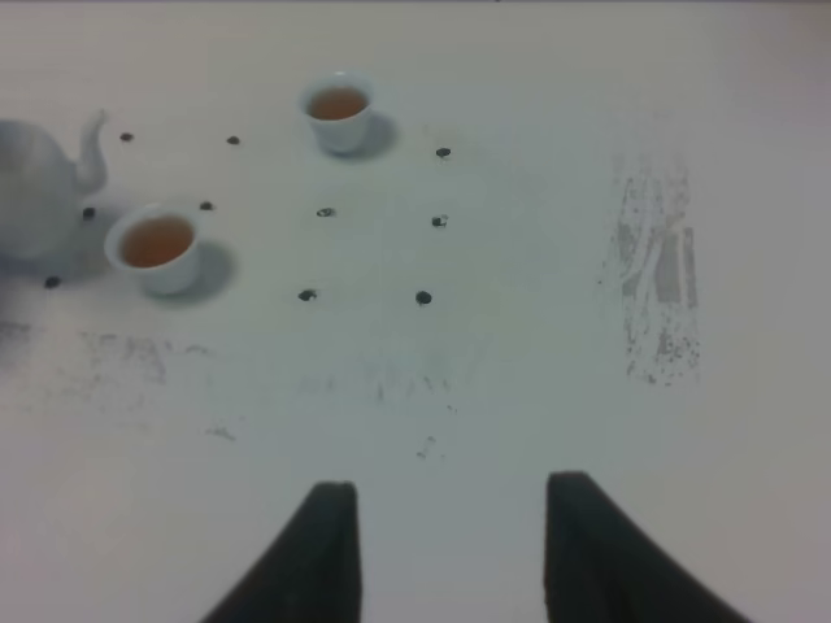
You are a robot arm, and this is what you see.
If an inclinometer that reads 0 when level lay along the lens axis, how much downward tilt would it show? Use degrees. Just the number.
50
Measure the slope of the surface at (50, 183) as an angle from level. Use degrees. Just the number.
81
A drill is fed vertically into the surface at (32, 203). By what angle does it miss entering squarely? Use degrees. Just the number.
76
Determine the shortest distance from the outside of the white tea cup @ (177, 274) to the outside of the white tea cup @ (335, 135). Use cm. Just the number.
11.0
